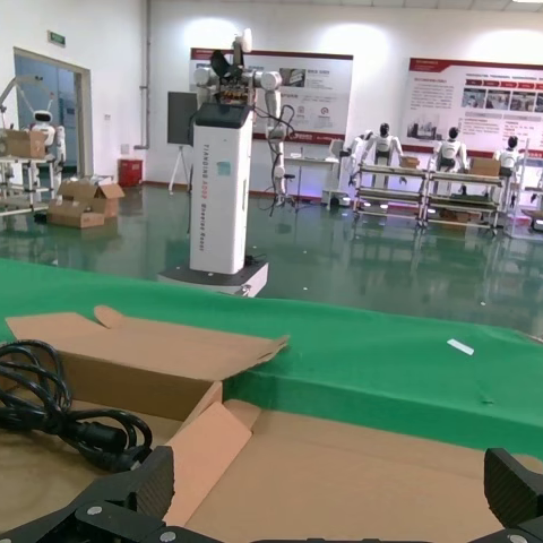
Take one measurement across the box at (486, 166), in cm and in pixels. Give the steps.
Actual size ≈ 35.3 cm
Opposite edges: (470, 165), (499, 168)
Size in the image = √((499 - 470)² + (168 - 165)²) = 29 px
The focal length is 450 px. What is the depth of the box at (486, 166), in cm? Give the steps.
Distance = focal length · actual size / size in the image = 450 · 35.3 / 29 = 547.8 cm
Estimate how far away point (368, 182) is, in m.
6.089
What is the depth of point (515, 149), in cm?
597.2
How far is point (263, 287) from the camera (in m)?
3.228
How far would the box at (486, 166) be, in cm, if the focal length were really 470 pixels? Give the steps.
Distance = focal length · actual size / size in the image = 470 · 35.3 / 29 = 572.1 cm
